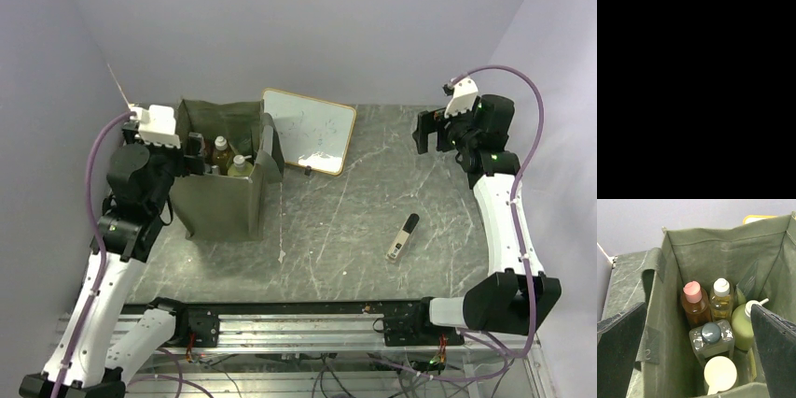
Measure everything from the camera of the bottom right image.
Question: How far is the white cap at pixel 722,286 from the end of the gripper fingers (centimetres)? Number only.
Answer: 21

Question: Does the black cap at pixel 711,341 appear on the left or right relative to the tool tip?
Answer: right

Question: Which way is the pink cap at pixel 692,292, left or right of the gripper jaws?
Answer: left

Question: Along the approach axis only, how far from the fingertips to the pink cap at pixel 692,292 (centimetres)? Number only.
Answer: 13

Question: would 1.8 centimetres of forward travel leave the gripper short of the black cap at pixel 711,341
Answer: Yes.

